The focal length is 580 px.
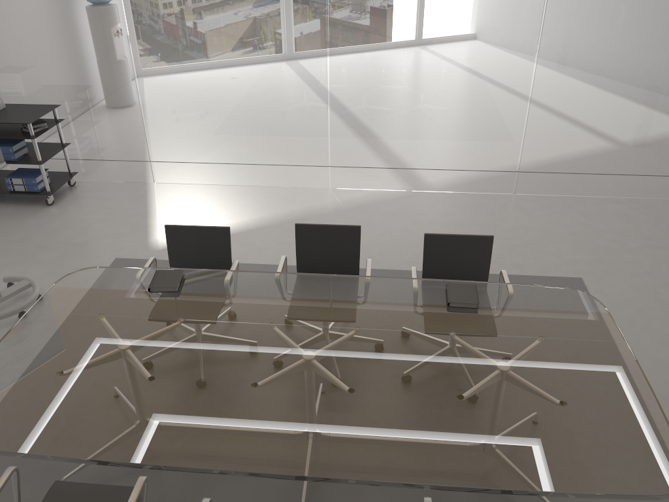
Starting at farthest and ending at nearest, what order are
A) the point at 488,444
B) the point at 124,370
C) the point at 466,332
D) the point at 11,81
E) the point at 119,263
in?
the point at 11,81 → the point at 119,263 → the point at 466,332 → the point at 124,370 → the point at 488,444

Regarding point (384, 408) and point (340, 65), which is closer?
point (384, 408)

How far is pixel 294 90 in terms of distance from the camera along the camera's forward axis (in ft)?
18.2

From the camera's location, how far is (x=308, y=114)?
5642 mm

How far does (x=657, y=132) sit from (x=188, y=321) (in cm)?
474

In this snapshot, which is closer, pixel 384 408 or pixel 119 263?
pixel 384 408

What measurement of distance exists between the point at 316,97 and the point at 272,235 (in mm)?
1430

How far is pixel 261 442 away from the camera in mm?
2291

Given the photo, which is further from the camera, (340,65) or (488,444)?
(340,65)

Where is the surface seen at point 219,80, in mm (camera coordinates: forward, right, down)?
(5548, -1098, -1636)

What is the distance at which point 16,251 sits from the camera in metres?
4.99

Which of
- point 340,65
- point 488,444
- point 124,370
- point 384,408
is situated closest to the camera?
point 488,444

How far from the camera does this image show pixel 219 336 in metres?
2.85

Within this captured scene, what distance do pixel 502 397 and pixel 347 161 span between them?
375 centimetres

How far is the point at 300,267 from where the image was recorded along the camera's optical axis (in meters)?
3.79

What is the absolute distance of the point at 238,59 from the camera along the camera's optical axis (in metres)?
5.43

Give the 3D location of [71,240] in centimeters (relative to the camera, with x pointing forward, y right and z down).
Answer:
(515, -234, -10)

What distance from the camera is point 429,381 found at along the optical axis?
2574 millimetres

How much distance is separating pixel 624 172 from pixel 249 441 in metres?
4.86

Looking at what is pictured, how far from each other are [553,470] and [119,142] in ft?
17.2

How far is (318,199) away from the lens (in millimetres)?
5807

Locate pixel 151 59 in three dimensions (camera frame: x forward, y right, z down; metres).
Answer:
(5.50, -1.73, -1.82)

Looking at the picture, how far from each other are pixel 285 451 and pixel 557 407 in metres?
1.15
